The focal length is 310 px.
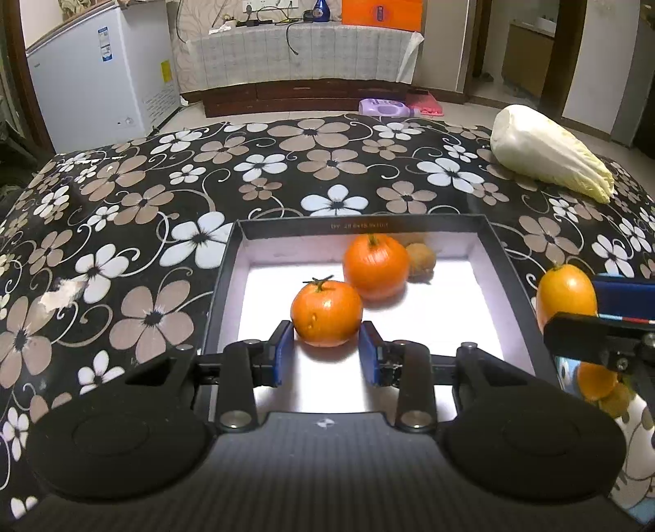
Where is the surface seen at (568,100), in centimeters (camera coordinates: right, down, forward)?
(204.4, -132.4, 171.7)

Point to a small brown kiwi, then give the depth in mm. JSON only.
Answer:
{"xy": [422, 258], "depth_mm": 199}

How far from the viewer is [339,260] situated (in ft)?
0.719

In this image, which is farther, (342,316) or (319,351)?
(319,351)

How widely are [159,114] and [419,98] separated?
162.1 centimetres

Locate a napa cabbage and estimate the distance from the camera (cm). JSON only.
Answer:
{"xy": [549, 152], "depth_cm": 27.3}

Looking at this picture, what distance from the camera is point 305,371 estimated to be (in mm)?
167

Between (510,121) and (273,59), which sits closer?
(510,121)

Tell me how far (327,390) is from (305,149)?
277 mm

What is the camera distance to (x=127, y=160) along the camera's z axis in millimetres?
352

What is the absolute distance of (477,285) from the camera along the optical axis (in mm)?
206

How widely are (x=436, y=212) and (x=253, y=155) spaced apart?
21.4cm

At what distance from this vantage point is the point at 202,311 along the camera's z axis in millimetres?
197

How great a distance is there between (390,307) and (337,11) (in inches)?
74.00

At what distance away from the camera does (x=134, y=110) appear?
1274mm

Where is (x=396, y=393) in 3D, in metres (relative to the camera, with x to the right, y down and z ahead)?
(0.039, 0.077, 0.157)

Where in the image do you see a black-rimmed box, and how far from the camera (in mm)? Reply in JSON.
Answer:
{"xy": [229, 287], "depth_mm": 176}

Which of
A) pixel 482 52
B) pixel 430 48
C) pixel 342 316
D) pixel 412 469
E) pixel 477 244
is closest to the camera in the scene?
pixel 412 469

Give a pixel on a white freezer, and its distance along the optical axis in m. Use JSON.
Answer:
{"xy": [102, 78], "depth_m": 1.086}

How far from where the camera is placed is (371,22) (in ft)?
3.983

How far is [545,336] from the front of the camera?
0.323ft
